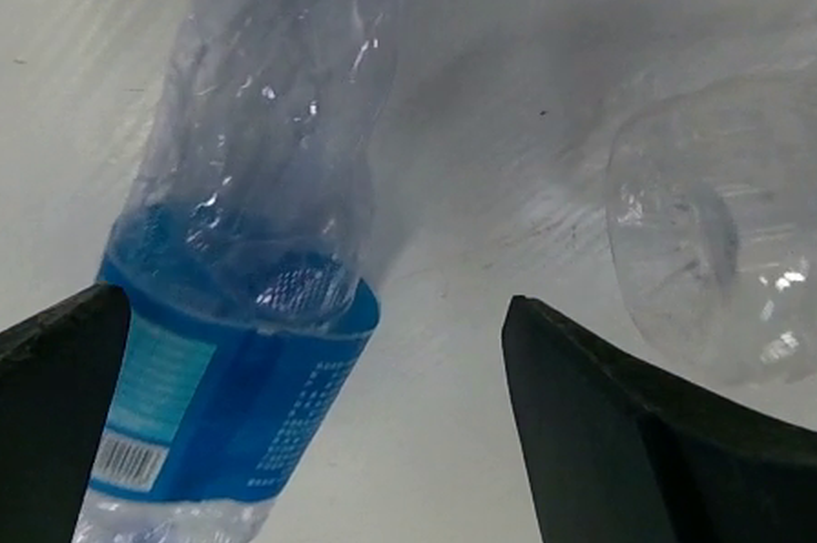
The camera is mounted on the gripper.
State whether the bottle near (768, 194) appears left or right of the gripper.
right
Please report the distance between the fingertips and the label near (221, 403). Report lengths in cm. Just the number.
3.9
How far should the end effector advance along its axis to be level with the bottle near (768, 194), in cm? Just the number.
4.9
